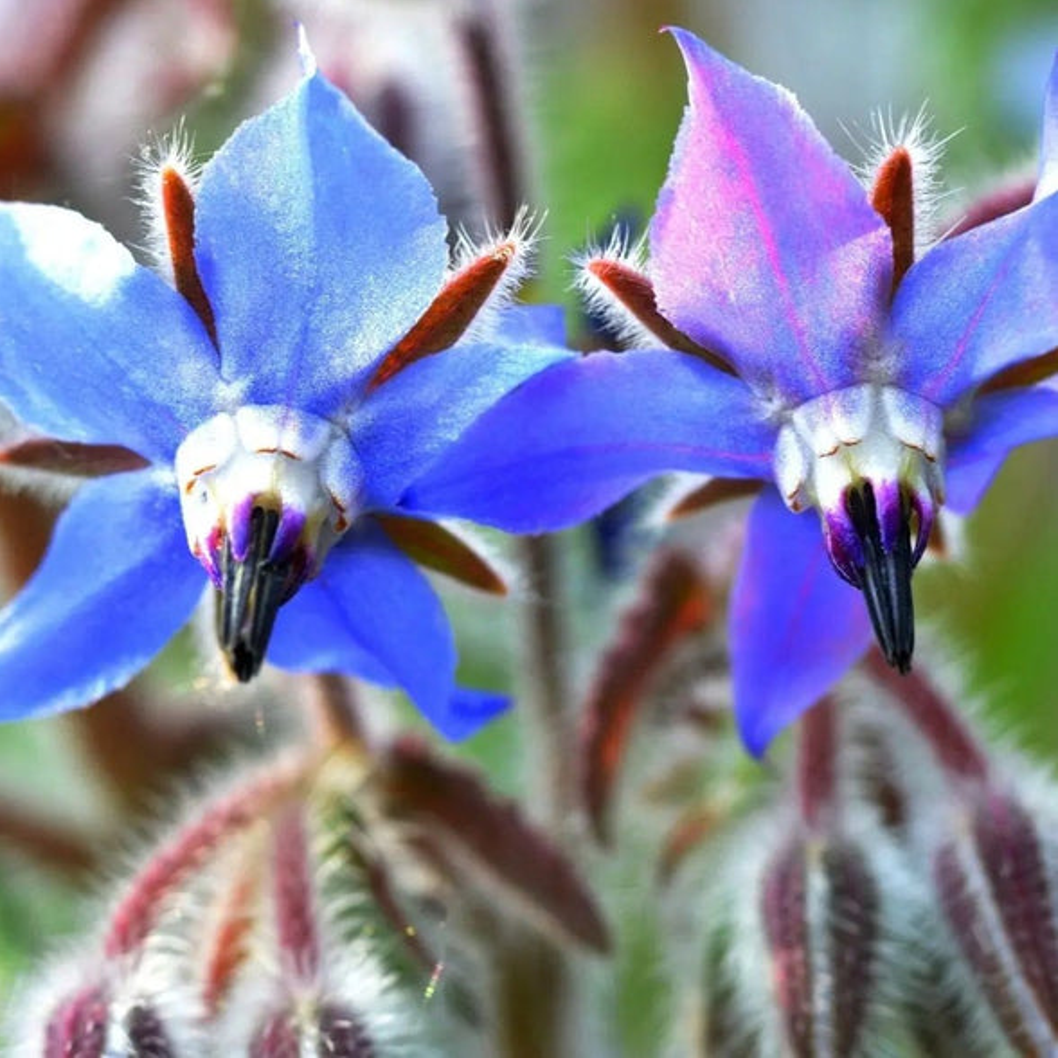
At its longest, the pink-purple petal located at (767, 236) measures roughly 0.014 m.
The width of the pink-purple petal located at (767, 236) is 0.009 m.
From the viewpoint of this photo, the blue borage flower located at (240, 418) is 0.135 m away.
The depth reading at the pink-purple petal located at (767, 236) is 0.129 m.
